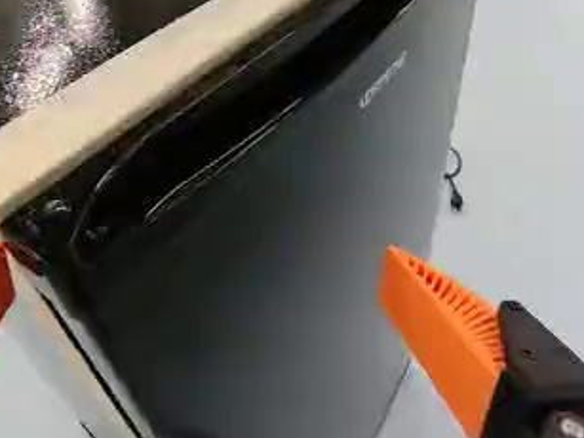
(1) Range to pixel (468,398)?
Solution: ~14.4 centimetres
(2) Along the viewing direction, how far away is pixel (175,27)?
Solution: ~23.8 centimetres
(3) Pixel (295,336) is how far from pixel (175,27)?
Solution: ~23.0 centimetres
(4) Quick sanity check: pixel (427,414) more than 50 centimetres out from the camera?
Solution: Yep
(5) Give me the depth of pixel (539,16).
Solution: ~200.9 centimetres
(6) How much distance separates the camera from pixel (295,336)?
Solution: ~34.9 centimetres
